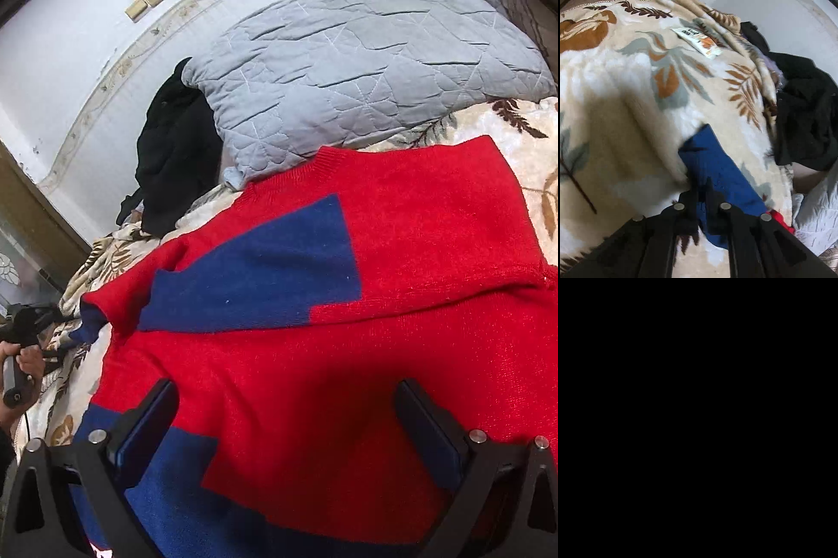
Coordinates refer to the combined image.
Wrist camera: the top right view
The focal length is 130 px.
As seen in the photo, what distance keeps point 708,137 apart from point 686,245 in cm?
11.2

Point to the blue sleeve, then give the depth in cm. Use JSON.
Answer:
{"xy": [710, 162], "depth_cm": 12.5}

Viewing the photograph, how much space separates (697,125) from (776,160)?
237 millimetres

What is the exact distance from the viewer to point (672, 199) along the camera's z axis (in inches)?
3.81

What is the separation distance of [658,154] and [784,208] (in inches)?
13.93

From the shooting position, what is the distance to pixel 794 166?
36.0 cm

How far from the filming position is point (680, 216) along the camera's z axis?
2.69 inches

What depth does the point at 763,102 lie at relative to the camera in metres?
0.285

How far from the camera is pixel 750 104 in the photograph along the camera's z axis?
0.243m

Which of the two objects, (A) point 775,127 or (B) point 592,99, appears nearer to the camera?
(B) point 592,99

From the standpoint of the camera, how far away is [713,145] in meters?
0.135

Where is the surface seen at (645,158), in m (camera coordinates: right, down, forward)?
(-0.039, 0.014, 0.090)

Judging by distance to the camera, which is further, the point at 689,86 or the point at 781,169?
the point at 781,169

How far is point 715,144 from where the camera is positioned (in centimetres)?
13.6

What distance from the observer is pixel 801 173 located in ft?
1.143

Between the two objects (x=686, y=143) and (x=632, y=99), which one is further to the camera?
(x=686, y=143)

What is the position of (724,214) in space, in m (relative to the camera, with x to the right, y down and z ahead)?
(0.016, 0.045, 0.069)

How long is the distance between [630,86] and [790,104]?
1.208 ft
